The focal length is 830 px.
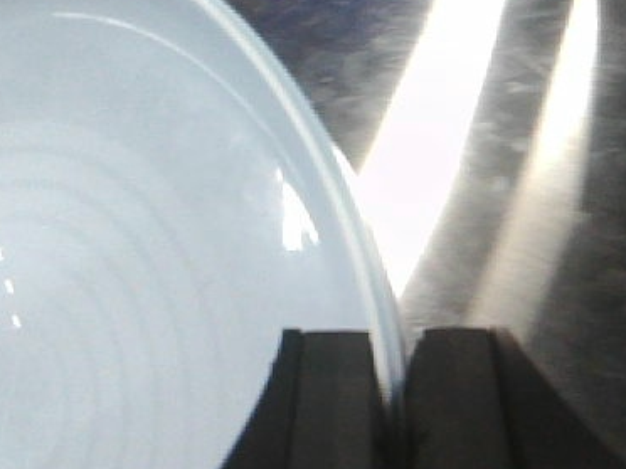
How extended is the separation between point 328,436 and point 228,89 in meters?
0.08

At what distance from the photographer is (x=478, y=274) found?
0.36m

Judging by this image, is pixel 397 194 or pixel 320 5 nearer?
pixel 397 194

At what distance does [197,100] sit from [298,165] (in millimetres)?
27

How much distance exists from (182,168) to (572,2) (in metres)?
0.35

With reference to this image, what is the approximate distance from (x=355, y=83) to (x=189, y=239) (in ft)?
0.98

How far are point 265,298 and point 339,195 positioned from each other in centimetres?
3.9

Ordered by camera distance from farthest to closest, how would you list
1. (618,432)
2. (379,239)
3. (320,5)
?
(320,5) > (379,239) > (618,432)

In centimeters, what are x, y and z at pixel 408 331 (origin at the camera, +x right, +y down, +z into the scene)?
(4.0, 4.1, 35.0)

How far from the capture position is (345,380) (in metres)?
0.10

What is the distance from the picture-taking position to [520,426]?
87 millimetres

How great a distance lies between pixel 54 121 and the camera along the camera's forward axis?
0.18m

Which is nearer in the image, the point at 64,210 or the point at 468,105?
the point at 64,210

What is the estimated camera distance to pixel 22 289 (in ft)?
0.59

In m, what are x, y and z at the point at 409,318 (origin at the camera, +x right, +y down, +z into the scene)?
(0.041, 0.036, 0.353)

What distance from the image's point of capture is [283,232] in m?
0.15

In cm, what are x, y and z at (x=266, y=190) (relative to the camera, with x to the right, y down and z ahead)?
(-0.8, -0.8, 15.0)

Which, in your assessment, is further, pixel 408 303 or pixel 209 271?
pixel 408 303

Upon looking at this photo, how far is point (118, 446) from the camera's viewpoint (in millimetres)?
169

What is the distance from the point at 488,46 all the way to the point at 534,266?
14.6cm

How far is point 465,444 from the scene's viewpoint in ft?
0.29

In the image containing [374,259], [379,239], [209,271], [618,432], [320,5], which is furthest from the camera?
[320,5]

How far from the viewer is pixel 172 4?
144 millimetres
